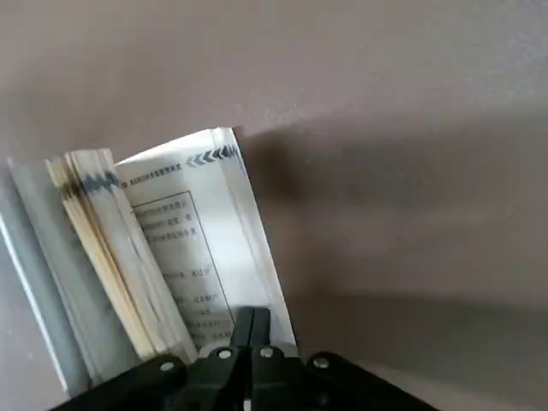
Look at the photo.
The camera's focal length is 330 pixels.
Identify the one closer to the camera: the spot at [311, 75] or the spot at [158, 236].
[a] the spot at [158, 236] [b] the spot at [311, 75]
[b]

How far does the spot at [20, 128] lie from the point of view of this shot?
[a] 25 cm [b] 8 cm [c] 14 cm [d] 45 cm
[a]

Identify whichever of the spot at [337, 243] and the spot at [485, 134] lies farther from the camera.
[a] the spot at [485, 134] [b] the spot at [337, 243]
[b]

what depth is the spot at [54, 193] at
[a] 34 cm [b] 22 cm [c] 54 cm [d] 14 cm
[d]

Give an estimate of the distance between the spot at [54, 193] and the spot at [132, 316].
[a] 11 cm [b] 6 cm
[b]

